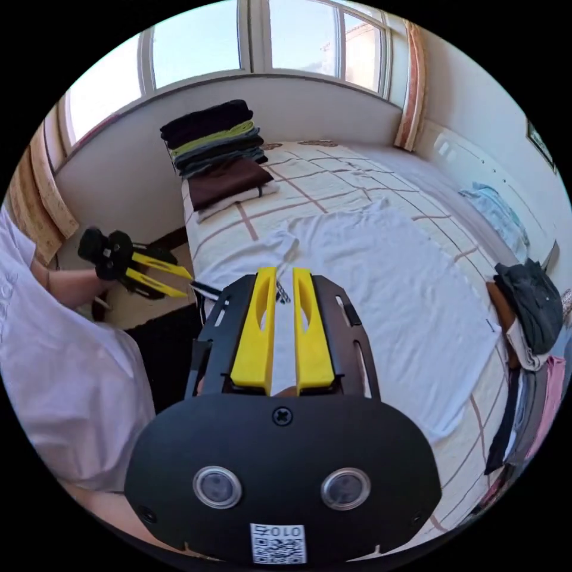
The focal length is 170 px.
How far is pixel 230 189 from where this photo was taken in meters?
0.36

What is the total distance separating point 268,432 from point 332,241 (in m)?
0.32

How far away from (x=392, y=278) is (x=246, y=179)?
41.2 centimetres

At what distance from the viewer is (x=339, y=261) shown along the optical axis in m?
0.28

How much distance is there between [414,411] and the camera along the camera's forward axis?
0.523 feet

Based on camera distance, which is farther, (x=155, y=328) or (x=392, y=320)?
(x=155, y=328)

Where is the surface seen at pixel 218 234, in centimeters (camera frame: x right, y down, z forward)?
(-14.8, -12.9, 33.9)

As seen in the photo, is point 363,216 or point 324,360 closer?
point 324,360

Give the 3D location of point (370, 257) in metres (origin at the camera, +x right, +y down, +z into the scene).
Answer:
(0.163, -0.069, 0.294)

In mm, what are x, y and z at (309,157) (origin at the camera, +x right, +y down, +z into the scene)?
(106, -609, 605)

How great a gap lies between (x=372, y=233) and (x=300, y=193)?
0.743 feet

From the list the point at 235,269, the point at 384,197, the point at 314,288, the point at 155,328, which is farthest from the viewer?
the point at 384,197

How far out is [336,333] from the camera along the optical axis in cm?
7.6

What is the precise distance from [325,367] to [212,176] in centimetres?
57.8

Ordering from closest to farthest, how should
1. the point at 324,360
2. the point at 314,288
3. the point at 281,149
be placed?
1. the point at 324,360
2. the point at 314,288
3. the point at 281,149

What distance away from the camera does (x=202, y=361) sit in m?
0.07

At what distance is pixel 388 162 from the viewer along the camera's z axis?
0.70 metres

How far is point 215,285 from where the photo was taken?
0.930ft

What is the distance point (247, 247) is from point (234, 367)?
0.27m

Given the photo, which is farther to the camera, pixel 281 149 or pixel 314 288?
pixel 281 149

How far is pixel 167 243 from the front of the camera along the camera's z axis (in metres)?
1.08

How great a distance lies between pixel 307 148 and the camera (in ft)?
2.27
